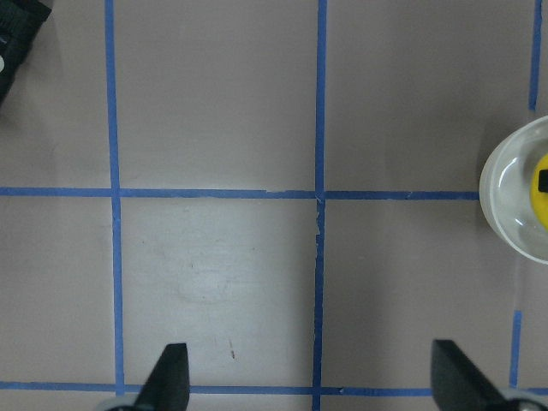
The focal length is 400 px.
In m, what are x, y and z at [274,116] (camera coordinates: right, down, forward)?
(-0.002, -0.104, 0.458)

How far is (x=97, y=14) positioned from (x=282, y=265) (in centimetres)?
35.8

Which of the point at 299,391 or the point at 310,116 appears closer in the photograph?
the point at 310,116

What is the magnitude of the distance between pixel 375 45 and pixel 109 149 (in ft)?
1.077

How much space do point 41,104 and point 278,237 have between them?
0.315 meters

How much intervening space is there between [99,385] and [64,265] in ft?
0.507

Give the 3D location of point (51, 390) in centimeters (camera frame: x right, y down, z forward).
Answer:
(-27.8, 22.7, 48.9)

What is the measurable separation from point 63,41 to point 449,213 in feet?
1.599

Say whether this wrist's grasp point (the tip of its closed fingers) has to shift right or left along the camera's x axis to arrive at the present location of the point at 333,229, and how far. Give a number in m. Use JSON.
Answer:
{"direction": "right", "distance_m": 0.055}

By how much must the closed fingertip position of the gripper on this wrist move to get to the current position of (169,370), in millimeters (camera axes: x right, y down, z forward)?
(-46, -6, -35)

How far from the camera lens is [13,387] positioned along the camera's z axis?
1.606 feet

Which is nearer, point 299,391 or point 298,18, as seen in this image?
point 298,18

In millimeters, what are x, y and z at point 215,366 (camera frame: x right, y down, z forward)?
(-74, 195, 485)

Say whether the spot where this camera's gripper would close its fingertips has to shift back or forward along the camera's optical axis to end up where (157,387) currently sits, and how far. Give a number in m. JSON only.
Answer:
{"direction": "back", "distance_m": 0.045}

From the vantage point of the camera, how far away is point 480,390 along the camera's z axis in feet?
0.362

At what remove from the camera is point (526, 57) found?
45.1 centimetres

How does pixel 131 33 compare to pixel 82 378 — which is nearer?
pixel 131 33

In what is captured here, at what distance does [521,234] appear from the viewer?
0.462m

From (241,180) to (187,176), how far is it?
63 millimetres

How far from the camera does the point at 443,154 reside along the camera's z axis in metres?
0.461

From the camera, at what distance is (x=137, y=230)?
47.0cm

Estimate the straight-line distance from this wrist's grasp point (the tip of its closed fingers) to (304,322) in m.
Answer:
0.330

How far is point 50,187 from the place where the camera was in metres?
0.466

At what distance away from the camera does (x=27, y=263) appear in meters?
0.475

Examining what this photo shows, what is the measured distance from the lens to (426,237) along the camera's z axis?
470mm
